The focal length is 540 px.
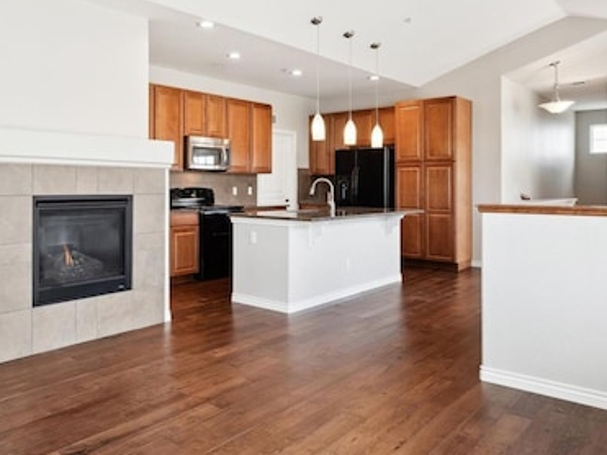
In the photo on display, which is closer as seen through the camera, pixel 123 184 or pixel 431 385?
pixel 431 385

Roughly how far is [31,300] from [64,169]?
994 millimetres

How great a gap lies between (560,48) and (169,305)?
20.0 feet

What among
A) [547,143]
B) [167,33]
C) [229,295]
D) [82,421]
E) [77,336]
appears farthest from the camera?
[547,143]

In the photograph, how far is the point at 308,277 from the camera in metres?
5.47

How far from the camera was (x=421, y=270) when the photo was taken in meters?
7.88

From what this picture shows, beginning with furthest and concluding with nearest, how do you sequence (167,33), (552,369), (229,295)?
(229,295)
(167,33)
(552,369)

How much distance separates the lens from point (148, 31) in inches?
181

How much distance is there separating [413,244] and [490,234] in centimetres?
460

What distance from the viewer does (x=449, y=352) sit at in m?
4.20

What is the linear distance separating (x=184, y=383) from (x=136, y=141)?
2.03m

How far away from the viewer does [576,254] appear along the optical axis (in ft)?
10.8

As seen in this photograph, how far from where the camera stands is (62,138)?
3.81m

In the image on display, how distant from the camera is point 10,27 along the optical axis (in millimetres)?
3568

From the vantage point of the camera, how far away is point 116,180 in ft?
14.3

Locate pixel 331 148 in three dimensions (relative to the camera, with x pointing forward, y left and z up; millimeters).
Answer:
(8993, -443, 1331)

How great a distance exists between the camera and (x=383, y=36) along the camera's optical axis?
6.29 metres

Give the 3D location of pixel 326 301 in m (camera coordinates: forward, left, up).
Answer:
(5.68, -0.22, -0.75)

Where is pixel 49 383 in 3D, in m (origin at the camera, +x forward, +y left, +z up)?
(3.36, 1.59, -0.97)

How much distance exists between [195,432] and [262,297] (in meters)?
2.72

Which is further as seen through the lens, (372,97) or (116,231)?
(372,97)

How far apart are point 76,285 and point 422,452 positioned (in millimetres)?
2797

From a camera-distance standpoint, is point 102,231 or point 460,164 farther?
point 460,164
